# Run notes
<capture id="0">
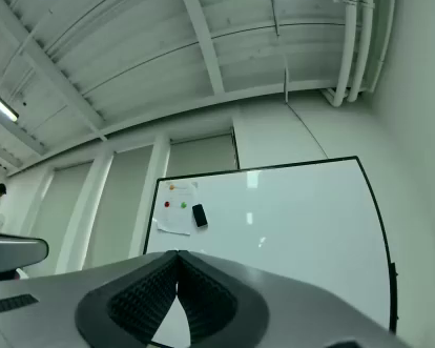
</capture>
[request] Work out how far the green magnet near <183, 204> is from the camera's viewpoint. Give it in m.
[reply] 0.84
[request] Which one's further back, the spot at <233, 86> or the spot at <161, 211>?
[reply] spot at <233, 86>
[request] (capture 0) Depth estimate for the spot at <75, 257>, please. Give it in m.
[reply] 1.16
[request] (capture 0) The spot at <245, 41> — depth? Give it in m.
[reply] 1.25
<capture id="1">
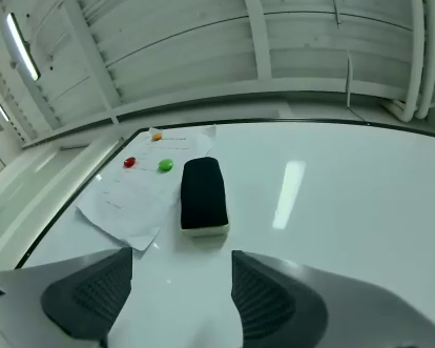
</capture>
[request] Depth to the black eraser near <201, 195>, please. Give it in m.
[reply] 0.18
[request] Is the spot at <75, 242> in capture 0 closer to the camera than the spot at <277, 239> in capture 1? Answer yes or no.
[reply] No
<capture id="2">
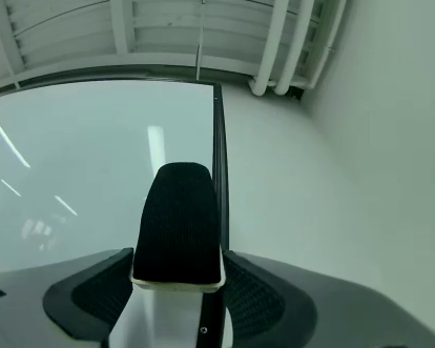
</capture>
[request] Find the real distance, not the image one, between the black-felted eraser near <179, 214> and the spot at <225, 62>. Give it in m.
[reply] 1.41
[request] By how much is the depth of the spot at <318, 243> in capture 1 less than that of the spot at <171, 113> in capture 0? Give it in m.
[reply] 1.50
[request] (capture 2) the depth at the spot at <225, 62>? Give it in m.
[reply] 1.16
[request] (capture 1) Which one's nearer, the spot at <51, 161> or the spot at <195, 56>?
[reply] spot at <195, 56>
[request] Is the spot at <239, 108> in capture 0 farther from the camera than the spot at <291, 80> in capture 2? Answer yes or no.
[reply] Yes
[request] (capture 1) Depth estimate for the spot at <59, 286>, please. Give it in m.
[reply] 0.03
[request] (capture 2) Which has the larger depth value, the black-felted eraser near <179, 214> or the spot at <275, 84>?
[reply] spot at <275, 84>
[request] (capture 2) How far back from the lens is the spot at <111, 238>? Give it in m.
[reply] 0.12
